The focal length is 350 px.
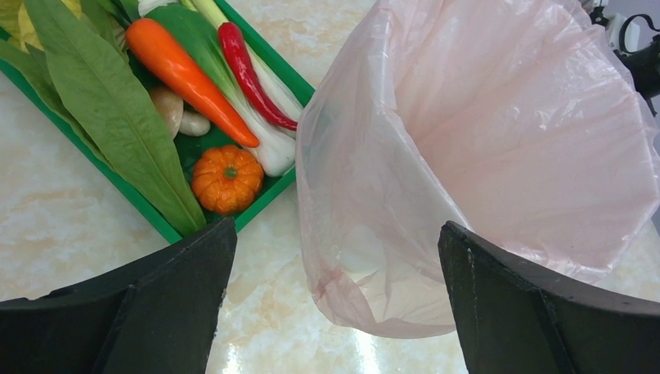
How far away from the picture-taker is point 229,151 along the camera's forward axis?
0.397 meters

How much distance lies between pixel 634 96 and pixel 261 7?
0.487 m

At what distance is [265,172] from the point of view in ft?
1.366

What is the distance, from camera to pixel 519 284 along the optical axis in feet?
0.271

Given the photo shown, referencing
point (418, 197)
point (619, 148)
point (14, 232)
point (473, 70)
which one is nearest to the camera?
point (418, 197)

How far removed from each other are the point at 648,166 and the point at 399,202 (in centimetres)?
18.6

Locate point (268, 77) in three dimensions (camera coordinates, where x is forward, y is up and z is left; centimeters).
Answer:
(43.1, 13.4, 7.5)

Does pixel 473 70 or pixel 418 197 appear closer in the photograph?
pixel 418 197

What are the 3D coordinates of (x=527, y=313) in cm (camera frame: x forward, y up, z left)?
(7.9, -2.9, -4.5)

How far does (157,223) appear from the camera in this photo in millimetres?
344

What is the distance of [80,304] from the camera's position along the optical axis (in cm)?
6.3

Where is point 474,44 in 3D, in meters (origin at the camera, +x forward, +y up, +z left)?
(0.301, 0.123, -0.125)

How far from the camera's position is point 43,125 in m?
0.395

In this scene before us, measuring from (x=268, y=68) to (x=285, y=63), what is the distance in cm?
2.2

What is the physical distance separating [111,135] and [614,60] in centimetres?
42.7

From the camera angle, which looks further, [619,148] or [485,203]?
[485,203]

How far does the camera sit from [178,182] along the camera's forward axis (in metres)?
0.365

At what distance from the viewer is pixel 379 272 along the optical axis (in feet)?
0.888

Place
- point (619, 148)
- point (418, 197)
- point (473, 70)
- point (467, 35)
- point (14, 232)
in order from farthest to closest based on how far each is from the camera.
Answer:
point (14, 232), point (473, 70), point (467, 35), point (619, 148), point (418, 197)

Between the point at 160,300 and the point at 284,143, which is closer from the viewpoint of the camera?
the point at 160,300

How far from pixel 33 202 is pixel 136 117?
6.17 inches

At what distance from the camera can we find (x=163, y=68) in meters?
0.362

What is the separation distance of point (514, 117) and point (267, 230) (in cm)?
29.5
